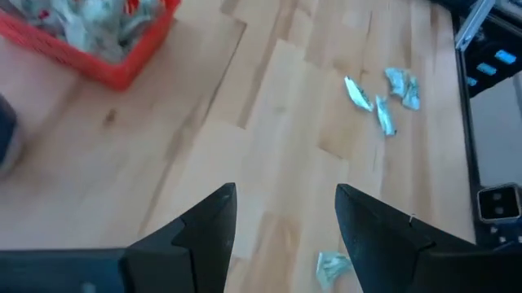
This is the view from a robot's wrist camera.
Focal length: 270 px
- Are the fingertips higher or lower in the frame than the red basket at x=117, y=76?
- Lower.
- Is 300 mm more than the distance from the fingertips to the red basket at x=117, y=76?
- Yes.
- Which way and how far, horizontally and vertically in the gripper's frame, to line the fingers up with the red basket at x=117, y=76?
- 137 mm to the left; 37 mm up.
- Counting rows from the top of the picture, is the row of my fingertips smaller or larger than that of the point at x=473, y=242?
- Smaller.
